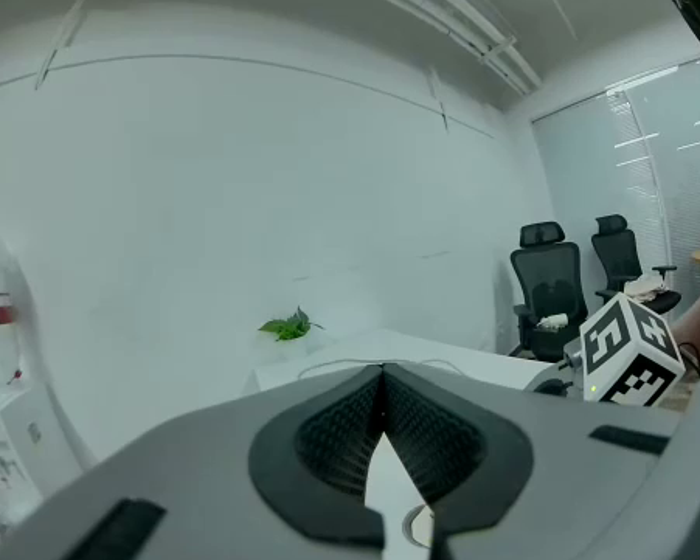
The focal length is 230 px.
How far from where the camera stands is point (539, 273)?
1.484 meters

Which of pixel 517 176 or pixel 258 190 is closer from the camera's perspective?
pixel 258 190

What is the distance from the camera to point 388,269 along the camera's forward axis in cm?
121.9

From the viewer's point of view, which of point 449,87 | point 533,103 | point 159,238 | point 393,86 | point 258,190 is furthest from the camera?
point 533,103

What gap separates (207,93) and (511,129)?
10.317 ft

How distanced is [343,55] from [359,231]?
3.958 ft

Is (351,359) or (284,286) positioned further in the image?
(284,286)

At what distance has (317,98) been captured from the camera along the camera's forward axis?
1.043m

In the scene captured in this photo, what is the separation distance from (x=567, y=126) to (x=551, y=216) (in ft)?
3.512

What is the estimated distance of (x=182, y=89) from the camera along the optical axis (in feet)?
2.410

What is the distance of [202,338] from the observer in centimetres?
80.9

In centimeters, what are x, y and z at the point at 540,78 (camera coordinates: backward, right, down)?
(-162.7, 220.6, -235.6)

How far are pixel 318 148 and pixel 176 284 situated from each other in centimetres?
86.5

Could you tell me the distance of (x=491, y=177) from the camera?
6.049 ft

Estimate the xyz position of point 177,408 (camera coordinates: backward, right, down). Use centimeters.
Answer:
(-74.6, -65.2, 49.2)

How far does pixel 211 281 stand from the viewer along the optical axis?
832 millimetres

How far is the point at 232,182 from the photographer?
86.5 cm

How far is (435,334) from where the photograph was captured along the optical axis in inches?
53.82

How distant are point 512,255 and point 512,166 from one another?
4.557 ft

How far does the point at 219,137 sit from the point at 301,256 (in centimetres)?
62.8

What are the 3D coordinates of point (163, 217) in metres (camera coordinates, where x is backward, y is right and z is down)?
(-0.747, -0.699, -0.213)

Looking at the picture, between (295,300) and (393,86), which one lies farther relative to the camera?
(393,86)

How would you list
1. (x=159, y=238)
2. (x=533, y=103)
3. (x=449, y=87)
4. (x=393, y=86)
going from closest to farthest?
(x=159, y=238), (x=393, y=86), (x=449, y=87), (x=533, y=103)
